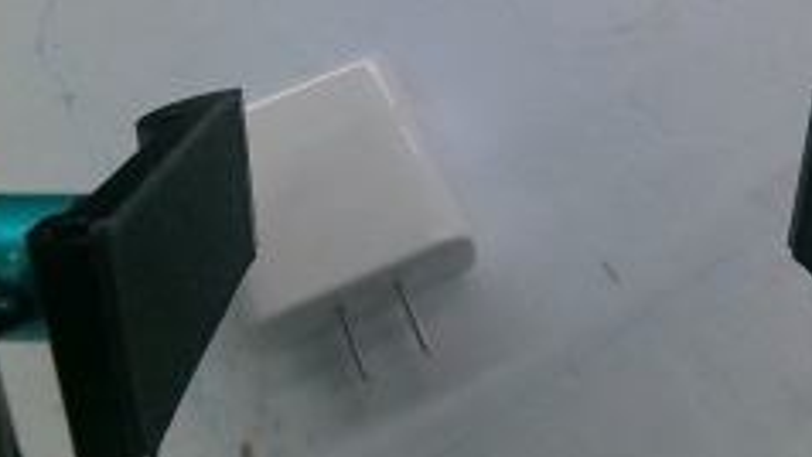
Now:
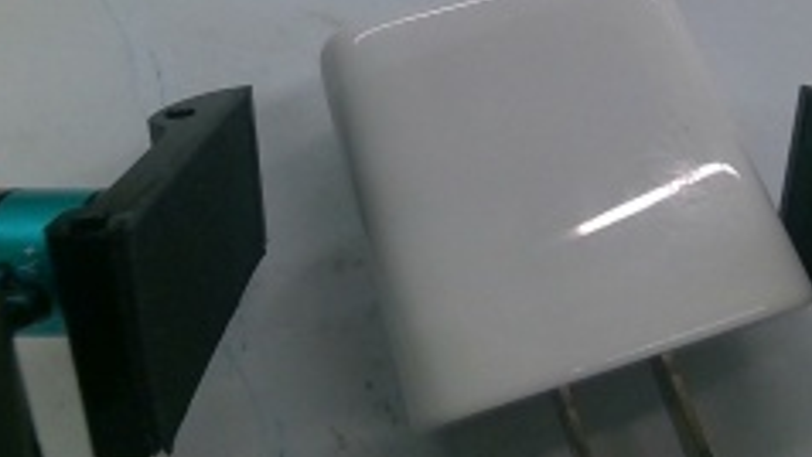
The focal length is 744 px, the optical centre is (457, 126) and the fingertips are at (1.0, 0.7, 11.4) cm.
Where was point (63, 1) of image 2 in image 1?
[45, 124]
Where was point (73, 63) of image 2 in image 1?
[55, 163]
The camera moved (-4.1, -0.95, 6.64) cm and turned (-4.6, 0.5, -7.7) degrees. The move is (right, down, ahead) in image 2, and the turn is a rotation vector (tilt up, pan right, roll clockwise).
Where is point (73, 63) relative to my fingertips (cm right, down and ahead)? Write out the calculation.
In image 1: (55, 163)
Lens distortion: small
Corrected for the turn = (55, 163) rotated by (4.6, -0.5, 7.7) degrees = (48, 48)
Parallax in x = 48 − 73 = -25 px
Pixels from centre = 48 − 457 = -409 px
Depth = (focal length × move right − pixels from centre × move ahead) ÷ parallax = (744 × (-4.1) − (-409) × 6.64) ÷ (-25) = (-3050.4 − (-2715.76)) ÷ (-25) = -334.64 ÷ (-25) = 13.4 cm
Right of the camera = (x − centre x) × depth ÷ focal length = (73 − 457) × 13.4 ÷ 744 = -6.9 cm
Down from the camera = (y − centre y) × depth ÷ focal length = (63 − 126) × 13.4 ÷ 744 = -1.1 cm
Offset = (right, down, depth) − fingertips = (-6.9, -1.1, 13.4) − (1.0, 0.7, 11.4) = (-7.9, -1.8, 2.0) cm
Between the fingers? no
